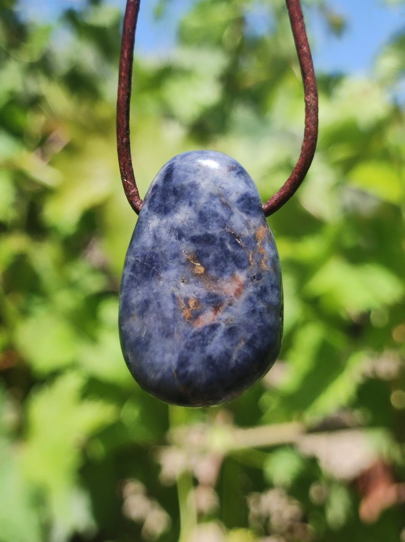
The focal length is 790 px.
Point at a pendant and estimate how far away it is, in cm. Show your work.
Pixel: (201, 285)
Opposite edges: (197, 404), (205, 151)
Span in the image = √((205 - 197)² + (404 - 151)²) = 253 px
Real span ≈ 3.6 cm
Depth = focal length · real span / span in the image = 790 · 3.6 / 253 = 11.2 cm
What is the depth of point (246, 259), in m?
0.112
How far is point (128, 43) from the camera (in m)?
0.113
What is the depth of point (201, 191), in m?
0.114
